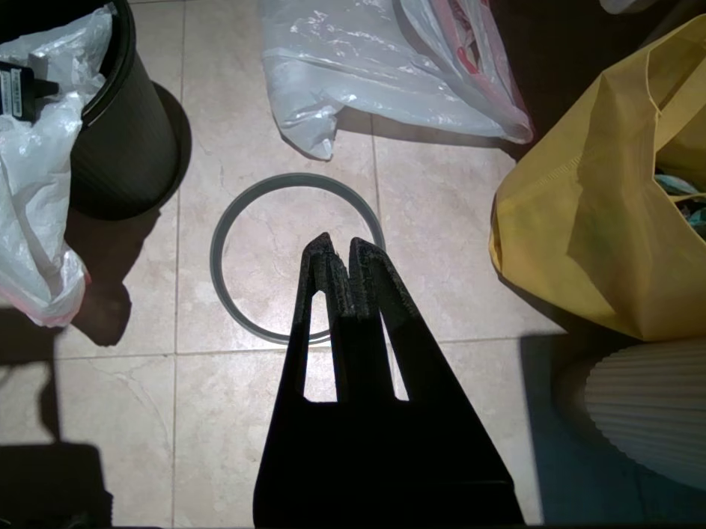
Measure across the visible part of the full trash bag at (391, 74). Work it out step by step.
Physical size ~ 35.2 cm
Edges: (266, 82), (510, 67)
Apparent size = sqrt((510 - 266)**2 + (82 - 67)**2) = 244 px
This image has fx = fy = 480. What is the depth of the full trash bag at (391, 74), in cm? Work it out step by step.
Distance from the camera = focal length * physical size / apparent size = 480 * 35.2 / 244 = 69.2 cm
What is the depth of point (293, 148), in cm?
72.5
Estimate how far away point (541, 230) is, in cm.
58.2
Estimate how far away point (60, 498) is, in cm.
62.8
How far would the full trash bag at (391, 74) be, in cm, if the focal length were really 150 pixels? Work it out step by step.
Distance from the camera = focal length * physical size / apparent size = 150 * 35.2 / 244 = 21.6 cm
